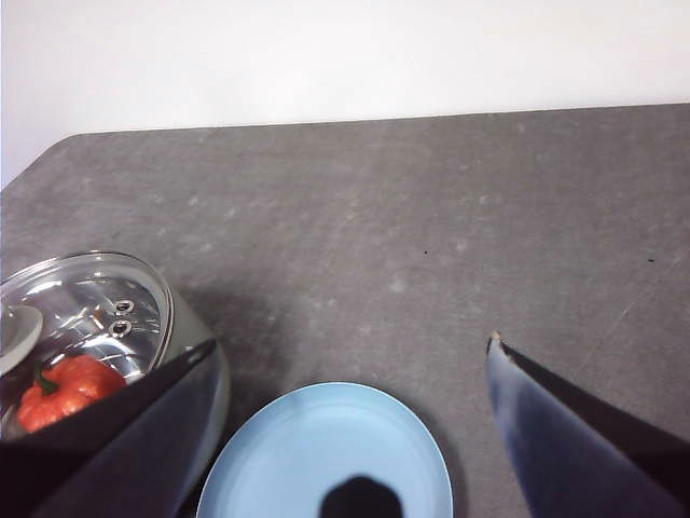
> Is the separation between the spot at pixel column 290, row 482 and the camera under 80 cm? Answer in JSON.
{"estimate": true}
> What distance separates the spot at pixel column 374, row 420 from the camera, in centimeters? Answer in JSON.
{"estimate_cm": 42.3}
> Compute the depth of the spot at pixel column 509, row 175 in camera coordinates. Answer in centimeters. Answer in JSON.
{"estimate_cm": 61.8}
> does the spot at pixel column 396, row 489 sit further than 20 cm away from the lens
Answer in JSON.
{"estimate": true}
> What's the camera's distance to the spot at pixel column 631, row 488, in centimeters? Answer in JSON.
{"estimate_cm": 7.5}
